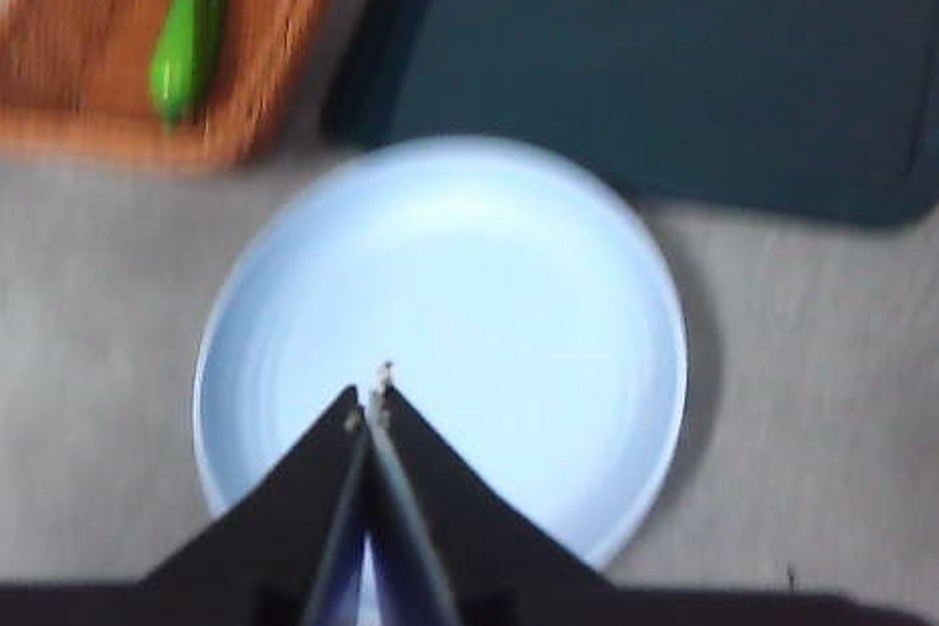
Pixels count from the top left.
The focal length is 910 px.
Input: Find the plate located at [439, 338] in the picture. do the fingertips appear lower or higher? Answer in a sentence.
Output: The fingertips are lower in the picture.
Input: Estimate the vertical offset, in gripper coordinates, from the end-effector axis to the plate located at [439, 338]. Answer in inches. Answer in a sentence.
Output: In the end effector's frame, the vertical correction needed to align with the plate located at [439, 338] is 4.2 in down.
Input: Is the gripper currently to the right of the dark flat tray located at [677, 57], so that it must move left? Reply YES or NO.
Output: NO.
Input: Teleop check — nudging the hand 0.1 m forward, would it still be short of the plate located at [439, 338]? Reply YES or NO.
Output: YES.
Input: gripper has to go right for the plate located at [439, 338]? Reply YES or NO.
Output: YES.
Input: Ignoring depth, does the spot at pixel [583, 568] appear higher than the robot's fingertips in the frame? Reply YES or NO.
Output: NO.
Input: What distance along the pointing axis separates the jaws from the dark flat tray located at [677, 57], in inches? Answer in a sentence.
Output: The approach-axis offset between the TCP and the dark flat tray located at [677, 57] is 11.5 in.
